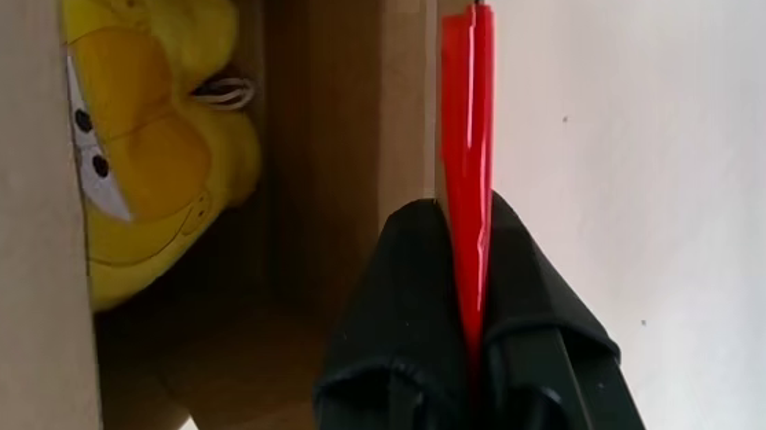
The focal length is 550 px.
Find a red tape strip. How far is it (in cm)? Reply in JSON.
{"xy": [466, 138], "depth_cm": 6.6}
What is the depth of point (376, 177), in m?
0.140
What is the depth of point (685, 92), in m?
0.194
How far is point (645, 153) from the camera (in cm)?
19.7
